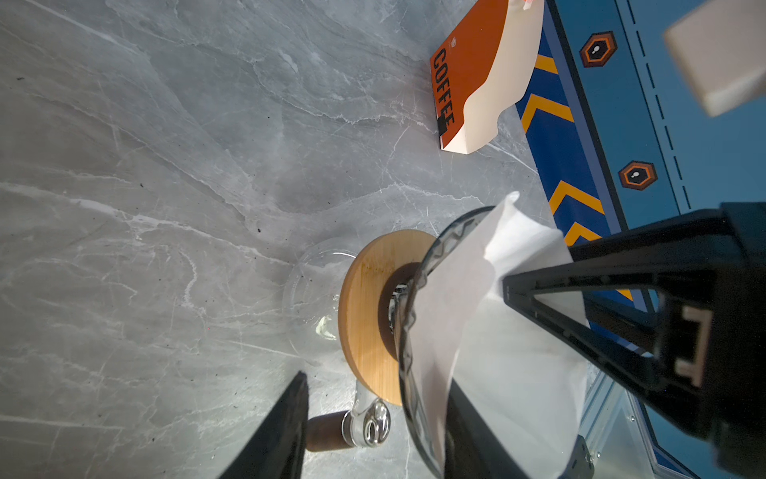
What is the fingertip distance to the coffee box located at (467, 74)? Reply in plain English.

The coffee box located at (467, 74) is located 334 mm from the end effector's fingertips.

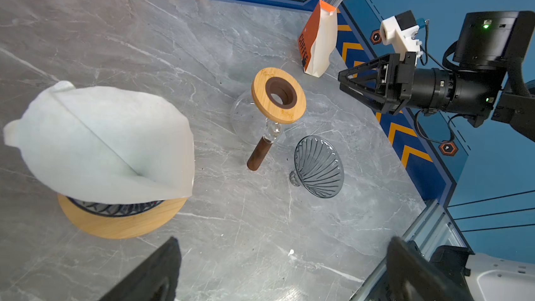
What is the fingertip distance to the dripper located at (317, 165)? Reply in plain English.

The dripper located at (317, 165) is located 346 mm from the end effector's fingertips.

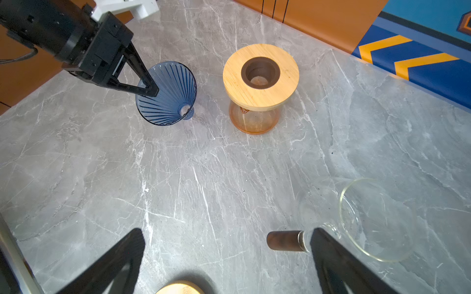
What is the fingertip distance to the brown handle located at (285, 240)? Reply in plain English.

The brown handle located at (285, 240) is located 144 mm from the end effector's fingertips.

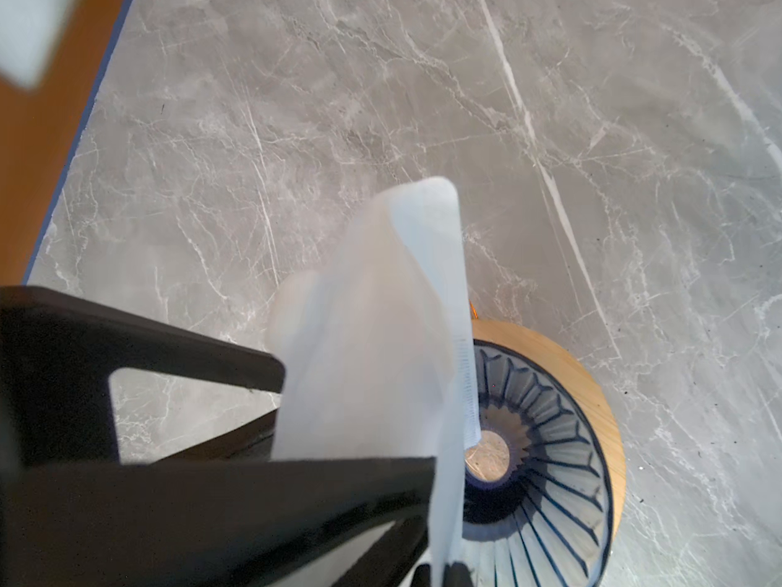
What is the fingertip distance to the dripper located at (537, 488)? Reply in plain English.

The dripper located at (537, 488) is located 83 mm from the end effector's fingertips.

